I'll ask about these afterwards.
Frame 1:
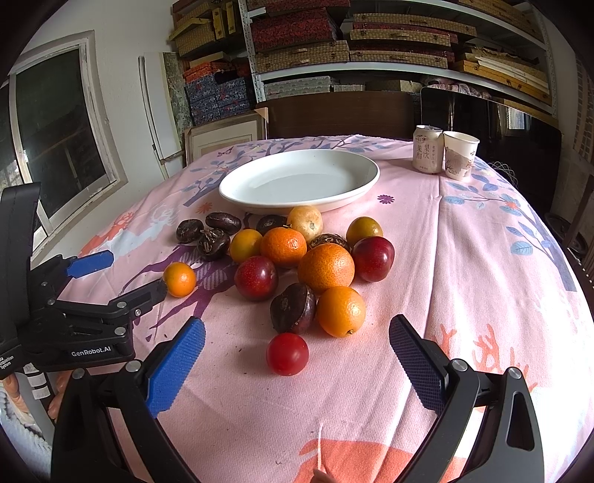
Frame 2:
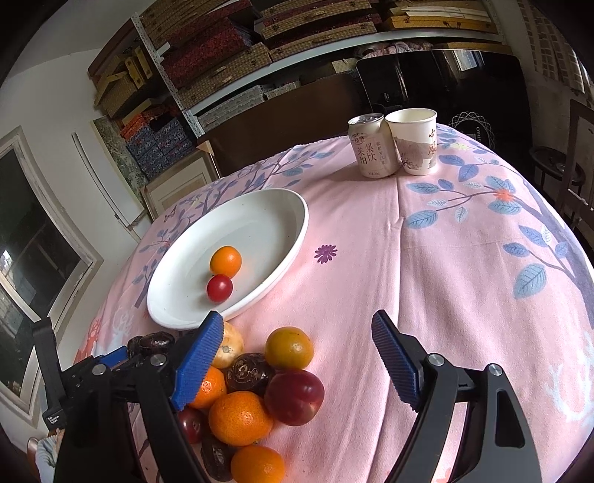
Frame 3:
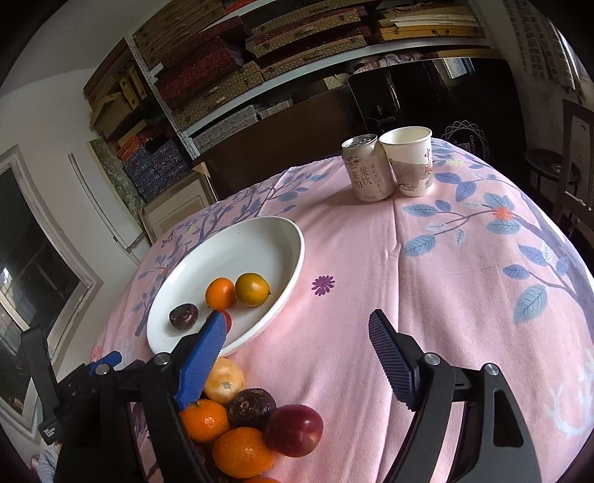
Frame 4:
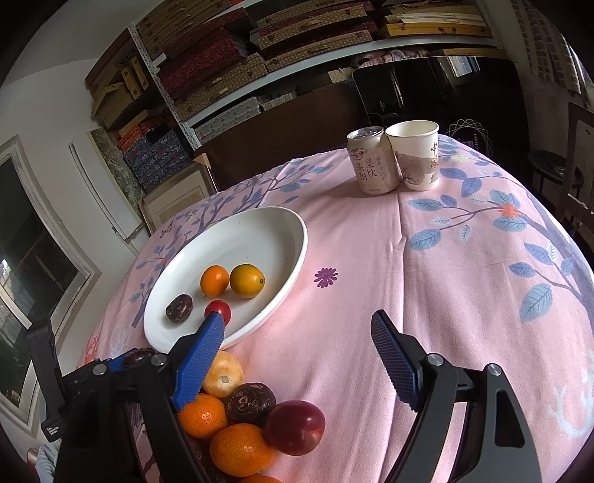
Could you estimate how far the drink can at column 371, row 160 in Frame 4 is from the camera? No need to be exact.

About 27 centimetres.

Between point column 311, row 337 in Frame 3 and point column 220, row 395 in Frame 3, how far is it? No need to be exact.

About 10 centimetres.

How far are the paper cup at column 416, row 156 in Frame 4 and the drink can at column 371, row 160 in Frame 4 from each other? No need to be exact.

About 6 centimetres.

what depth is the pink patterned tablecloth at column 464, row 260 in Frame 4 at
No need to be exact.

About 17 centimetres.

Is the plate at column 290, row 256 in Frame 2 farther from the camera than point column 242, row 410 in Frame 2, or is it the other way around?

The plate at column 290, row 256 in Frame 2.

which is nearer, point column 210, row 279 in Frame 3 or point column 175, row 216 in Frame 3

Point column 210, row 279 in Frame 3.

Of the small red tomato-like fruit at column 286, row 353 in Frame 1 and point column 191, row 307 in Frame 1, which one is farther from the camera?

Point column 191, row 307 in Frame 1.

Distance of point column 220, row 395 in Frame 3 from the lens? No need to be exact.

About 16 centimetres.

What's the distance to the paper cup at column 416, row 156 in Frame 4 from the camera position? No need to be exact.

About 24 centimetres.

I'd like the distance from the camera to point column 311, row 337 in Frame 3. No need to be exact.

About 20 centimetres.

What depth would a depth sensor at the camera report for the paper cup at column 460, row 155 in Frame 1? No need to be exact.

About 30 centimetres.

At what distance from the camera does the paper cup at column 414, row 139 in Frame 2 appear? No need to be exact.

About 24 centimetres.

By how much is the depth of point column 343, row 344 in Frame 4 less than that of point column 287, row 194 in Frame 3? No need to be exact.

28 centimetres.

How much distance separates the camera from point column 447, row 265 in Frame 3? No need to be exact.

About 18 centimetres.

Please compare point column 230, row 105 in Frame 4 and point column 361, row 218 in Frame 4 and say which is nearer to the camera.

Point column 361, row 218 in Frame 4.

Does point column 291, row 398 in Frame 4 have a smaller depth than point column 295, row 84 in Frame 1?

Yes.

